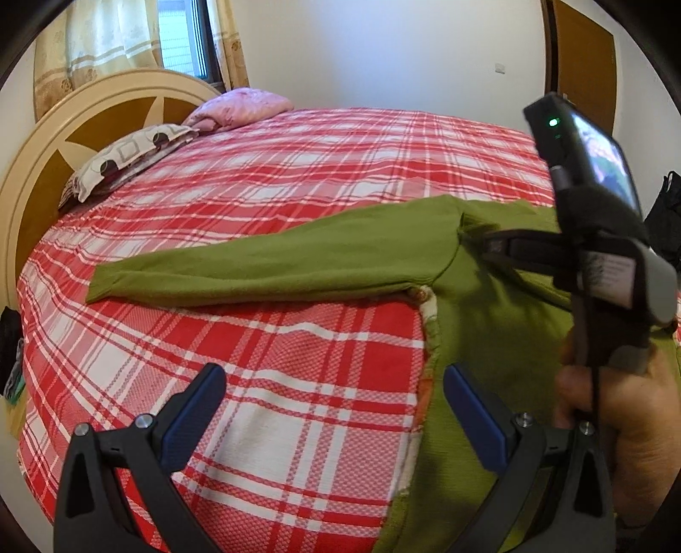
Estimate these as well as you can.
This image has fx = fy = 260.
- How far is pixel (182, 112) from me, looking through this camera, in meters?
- 1.091 m.
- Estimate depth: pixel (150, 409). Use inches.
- 5.5 in.
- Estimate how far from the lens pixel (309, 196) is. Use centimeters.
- 36.4 cm.
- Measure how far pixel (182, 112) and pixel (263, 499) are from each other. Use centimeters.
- 175.8 cm.
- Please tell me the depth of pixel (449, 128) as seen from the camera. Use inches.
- 28.6 in.
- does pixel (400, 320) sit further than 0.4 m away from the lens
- No.
